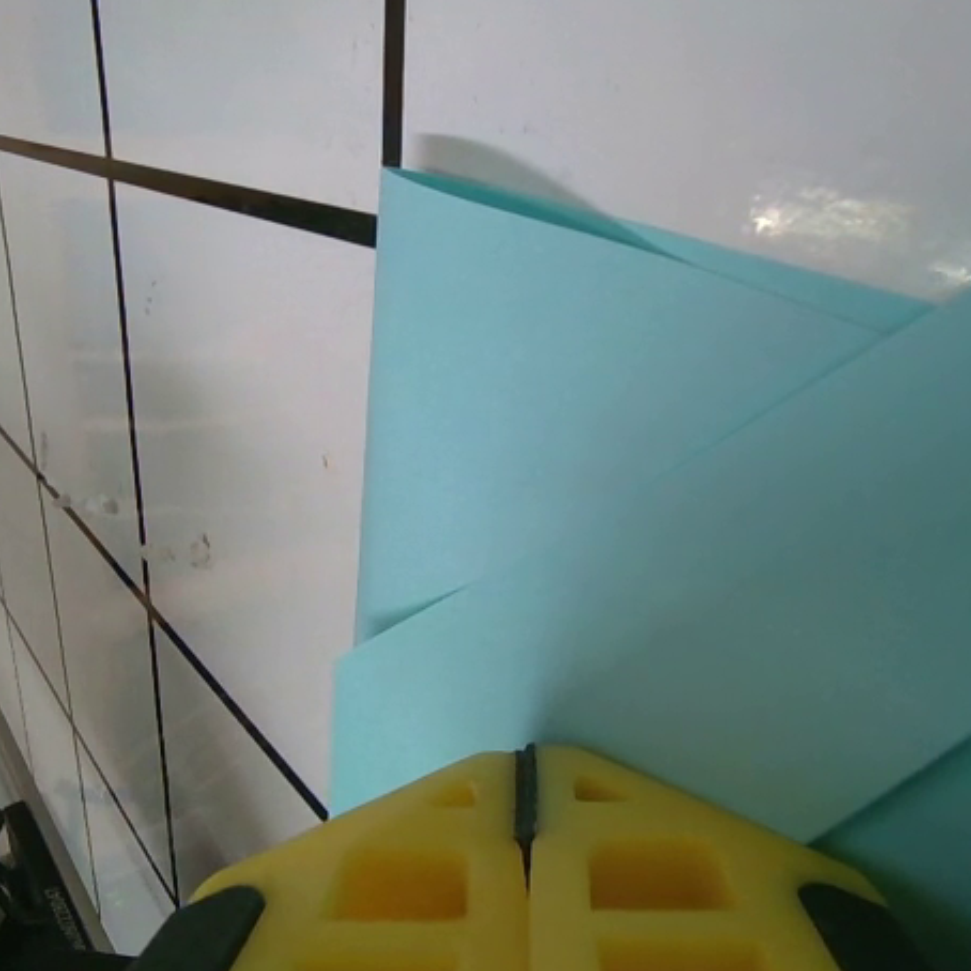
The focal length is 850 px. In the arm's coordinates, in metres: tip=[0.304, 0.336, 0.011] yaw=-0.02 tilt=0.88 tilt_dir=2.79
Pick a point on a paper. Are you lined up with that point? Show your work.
Paper: pixel (783, 625)
Going straight down, the gripper lands at: (556, 783)
Error right in the picture ≈ 0.028 m
Error up in the picture ≈ 0.027 m
Picture right, in the arm's axes = (cos(yaw), sin(yaw)) = (cos(-0.02), sin(-0.02)) = (1.000, -0.020)
Picture up, in the arm's axes = (-sin(yaw), cos(yaw)) = (0.020, 1.000)
Move = error right × picture right + error up × picture up = 0.028 × (1.000, -0.020) + 0.027 × (0.020, 1.000) = (0.029, 0.026) m
Target = tip + move = (0.304, 0.336) + (0.029, 0.026) = (0.333, 0.362) m
Length of the move = √(0.029² + 0.026²) = 0.039 m
Lined up (within 0.02 m)? 0.039 ≥ 0.02, so no
